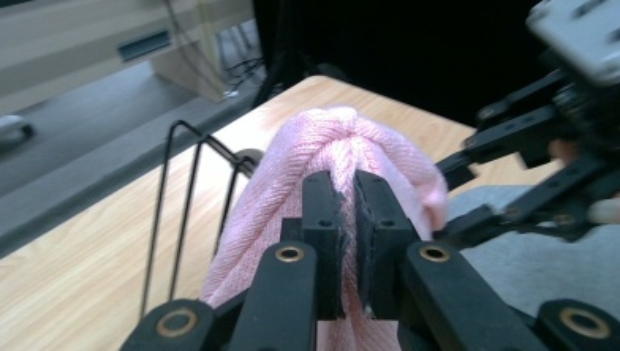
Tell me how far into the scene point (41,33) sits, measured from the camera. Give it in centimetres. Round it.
104 cm.

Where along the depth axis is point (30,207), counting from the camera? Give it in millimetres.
1190 mm.

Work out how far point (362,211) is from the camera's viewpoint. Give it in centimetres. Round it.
9 cm.

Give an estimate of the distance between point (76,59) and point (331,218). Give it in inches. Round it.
54 in.

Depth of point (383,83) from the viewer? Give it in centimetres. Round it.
147 cm.

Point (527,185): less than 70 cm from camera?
Yes.

